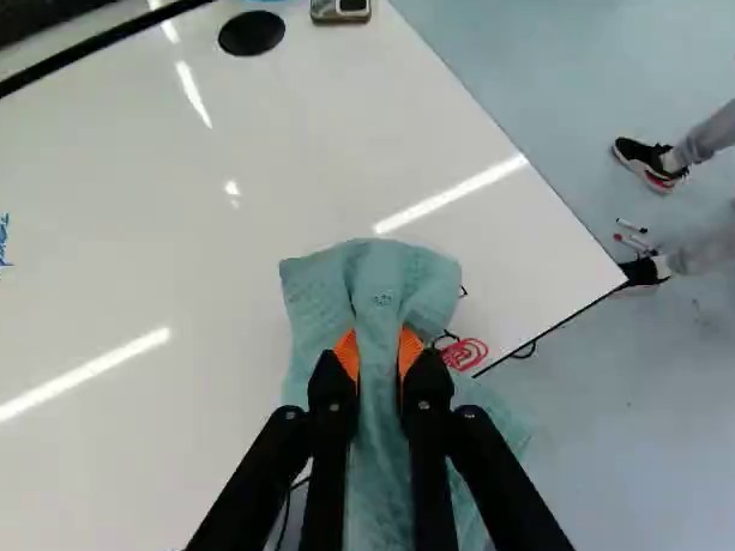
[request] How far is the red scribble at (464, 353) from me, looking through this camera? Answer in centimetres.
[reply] ~25.2 centimetres.
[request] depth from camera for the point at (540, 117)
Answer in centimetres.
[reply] ~134.6 centimetres.
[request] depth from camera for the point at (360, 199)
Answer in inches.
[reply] ~12.2 inches.
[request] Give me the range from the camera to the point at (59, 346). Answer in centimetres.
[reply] ~26.5 centimetres.
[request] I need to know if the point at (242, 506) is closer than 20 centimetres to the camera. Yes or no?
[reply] Yes.
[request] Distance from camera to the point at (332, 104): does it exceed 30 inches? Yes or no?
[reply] No.
